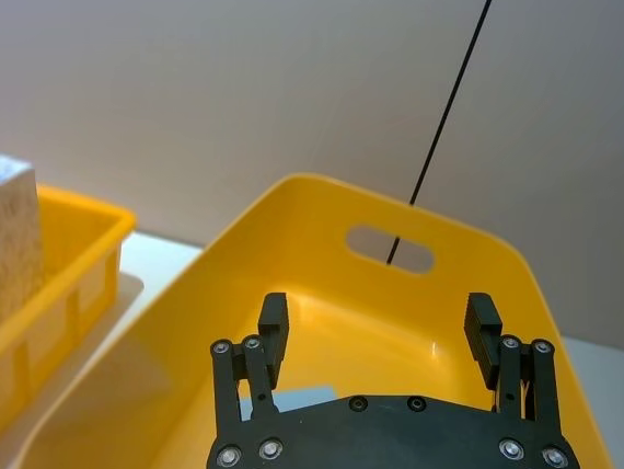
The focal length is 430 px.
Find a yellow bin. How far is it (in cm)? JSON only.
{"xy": [83, 231], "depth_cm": 31.1}
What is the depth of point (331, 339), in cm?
36.4
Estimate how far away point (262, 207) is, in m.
0.307
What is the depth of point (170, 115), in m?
0.372
